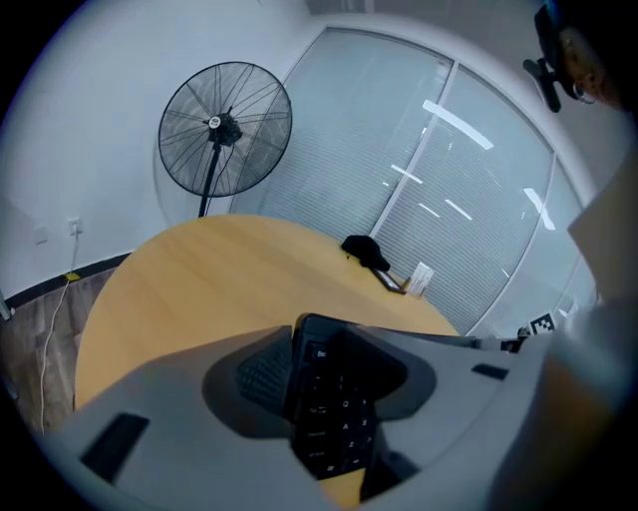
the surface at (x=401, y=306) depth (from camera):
453 mm
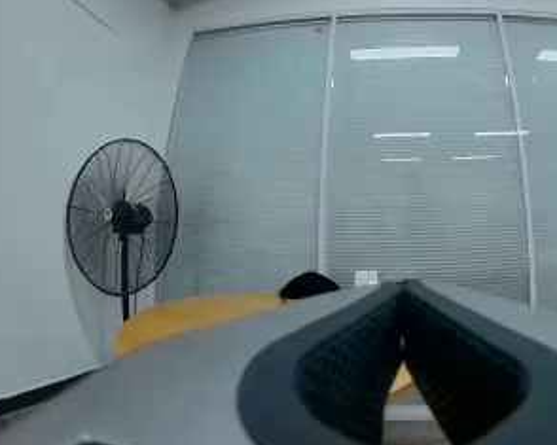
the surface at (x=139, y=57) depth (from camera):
1895 mm
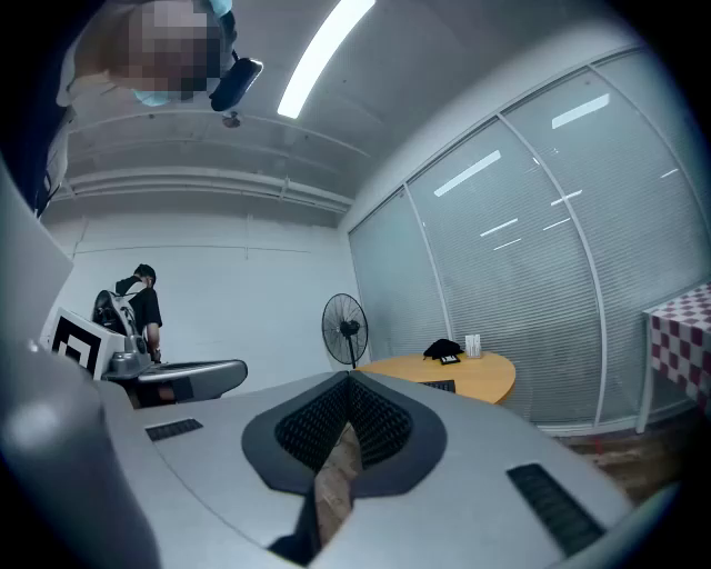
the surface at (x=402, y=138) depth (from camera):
1633 mm
